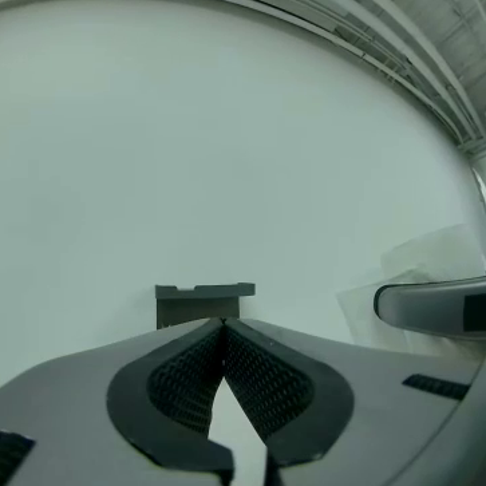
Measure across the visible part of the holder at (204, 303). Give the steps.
Actual span ≈ 16.8 cm
Edge pixels: (157, 307), (239, 304)
Apparent span = √((239 - 157)² + (307 - 304)²) = 82 px
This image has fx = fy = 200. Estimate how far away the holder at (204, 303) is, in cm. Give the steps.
Depth = focal length × actual span / apparent span = 200 × 16.8 / 82 = 41.0 cm
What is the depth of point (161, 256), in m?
0.399
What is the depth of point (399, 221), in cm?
71.6
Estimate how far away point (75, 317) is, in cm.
32.6
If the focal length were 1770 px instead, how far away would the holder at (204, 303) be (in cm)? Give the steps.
Depth = focal length × actual span / apparent span = 1770 × 16.8 / 82 = 362.6 cm
